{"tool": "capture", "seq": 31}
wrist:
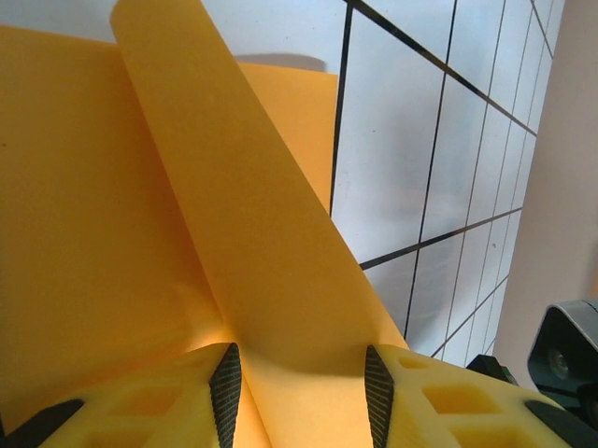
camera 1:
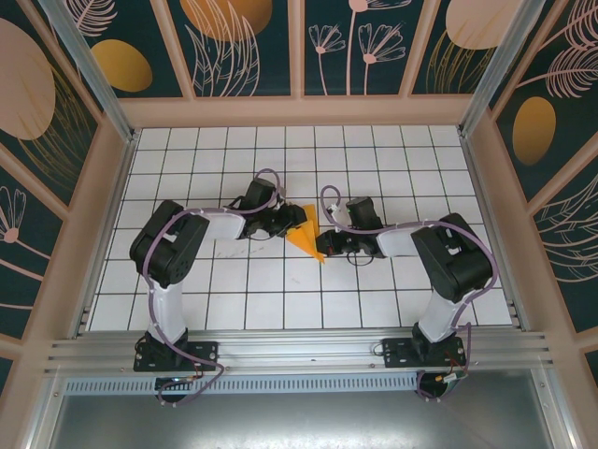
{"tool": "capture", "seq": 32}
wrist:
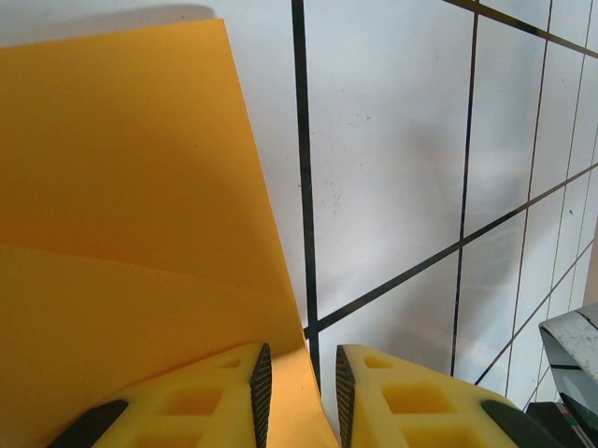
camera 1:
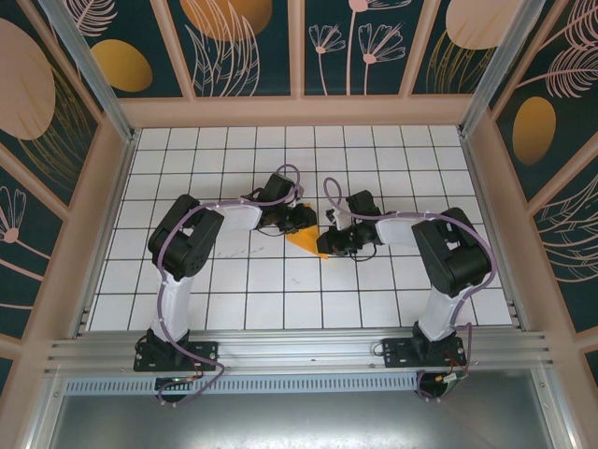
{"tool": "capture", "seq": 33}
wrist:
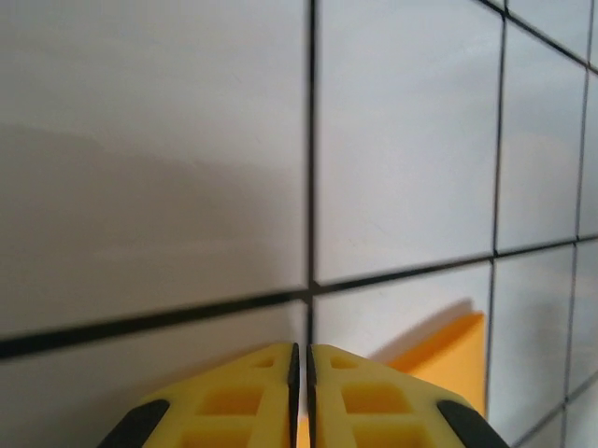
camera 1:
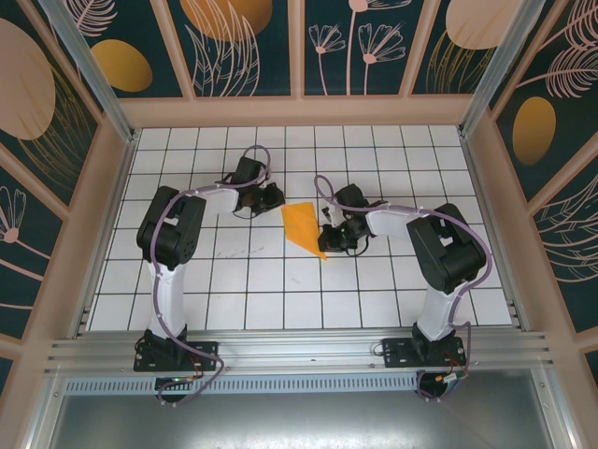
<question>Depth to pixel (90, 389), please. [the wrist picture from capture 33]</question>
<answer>6.8 centimeters</answer>
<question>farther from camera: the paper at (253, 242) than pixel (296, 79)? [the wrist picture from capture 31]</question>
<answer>no</answer>
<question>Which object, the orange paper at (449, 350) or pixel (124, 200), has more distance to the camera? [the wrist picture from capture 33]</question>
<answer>the orange paper at (449, 350)</answer>
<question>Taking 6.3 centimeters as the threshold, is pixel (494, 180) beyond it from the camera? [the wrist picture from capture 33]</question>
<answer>yes</answer>
